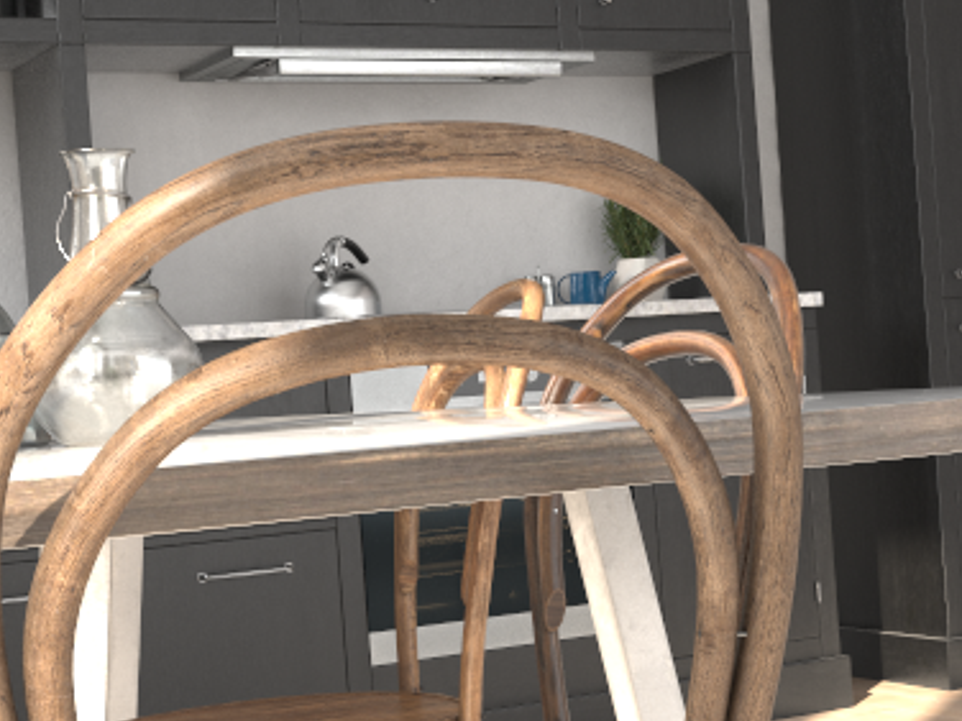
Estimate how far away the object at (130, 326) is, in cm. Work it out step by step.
Endpoints: (125, 149), (91, 445)
True size: about 22.3 cm
Size in the image = sqrt((125 - 91)^2 + (445 - 149)^2) = 298 px
Focal length: about 2270 px
Depth = focal length * true size / size in the image = 2270 * 22.3 / 298 = 169.9 cm
